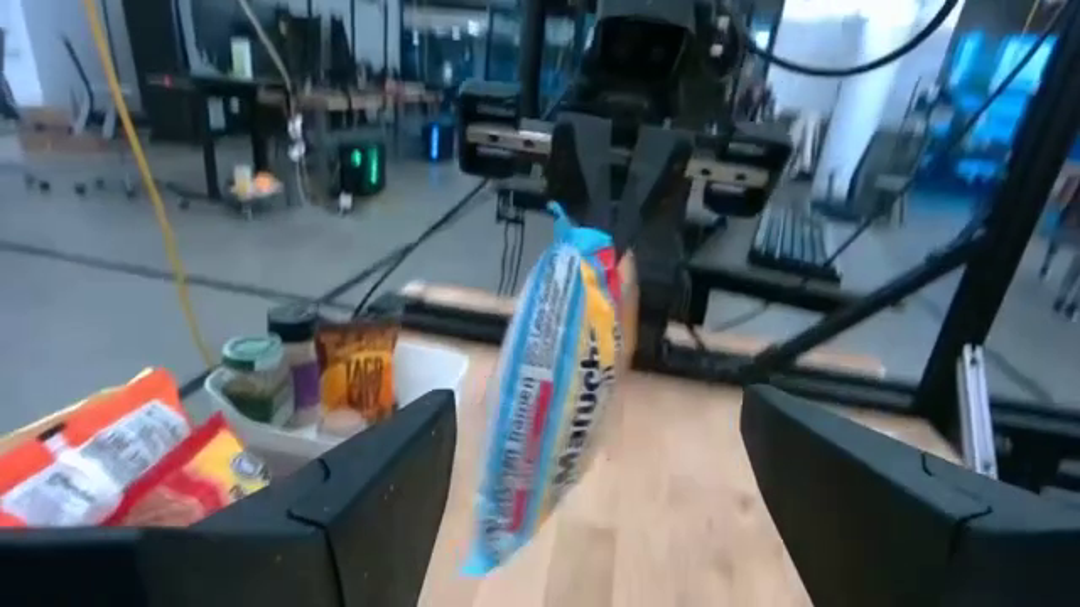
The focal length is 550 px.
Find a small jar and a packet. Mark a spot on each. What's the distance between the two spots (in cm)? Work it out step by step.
Small jar: pixel (257, 388), depth ≈ 43.5 cm
Packet: pixel (355, 344), depth ≈ 47.8 cm
Offset across the image ≈ 7.2 cm
Depth offset = 47.8 - 43.5 = 4.3 cm
Straight-line distance = √(offset across the image² + depth offset²) = √(7.2² + 4.3²) = 8.4 cm
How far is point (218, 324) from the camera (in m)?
2.43
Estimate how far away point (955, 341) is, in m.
0.62
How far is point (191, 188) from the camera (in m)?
4.02
